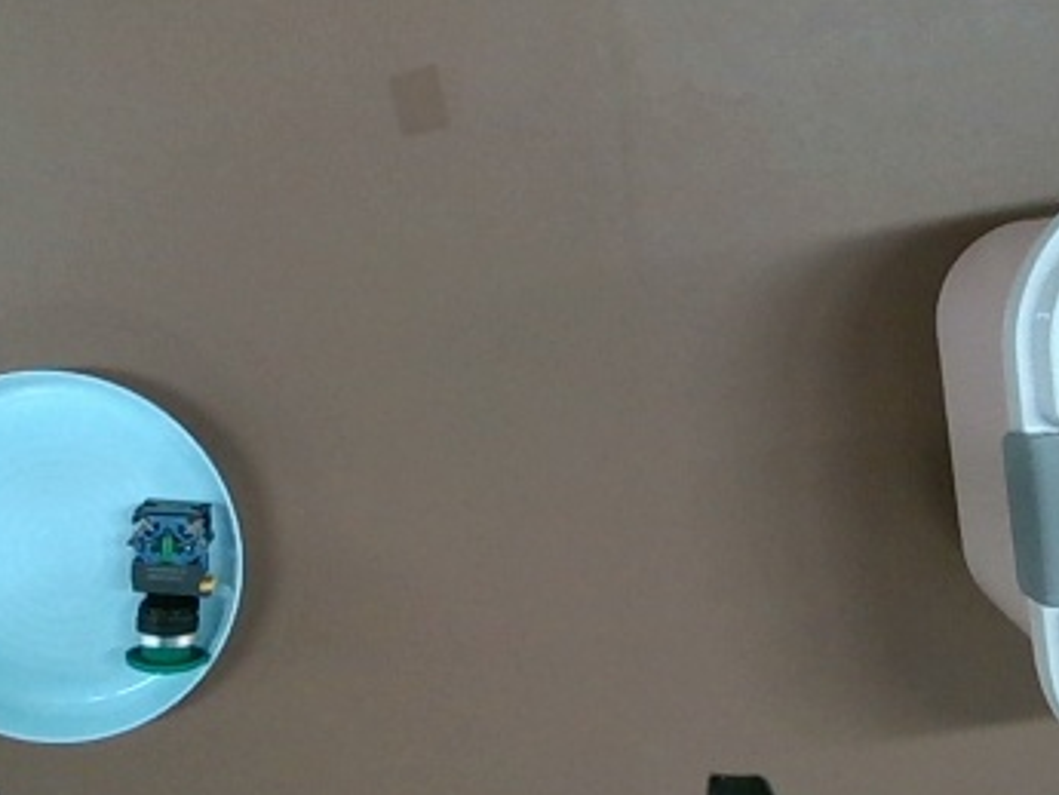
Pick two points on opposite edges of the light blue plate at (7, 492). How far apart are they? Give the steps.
Real size ≈ 18.1 cm
Edges: (50, 372), (50, 741)
Size in the image = 741 − 372 = 369 px
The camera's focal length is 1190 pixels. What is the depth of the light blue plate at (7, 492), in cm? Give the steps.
Depth = focal length × real size / size in the image = 1190 × 18.1 / 369 = 58.4 cm
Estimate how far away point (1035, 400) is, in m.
0.426
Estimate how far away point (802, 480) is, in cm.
58.1
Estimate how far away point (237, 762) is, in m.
0.598
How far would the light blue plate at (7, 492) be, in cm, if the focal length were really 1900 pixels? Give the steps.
Depth = focal length × real size / size in the image = 1900 × 18.1 / 369 = 93.2 cm
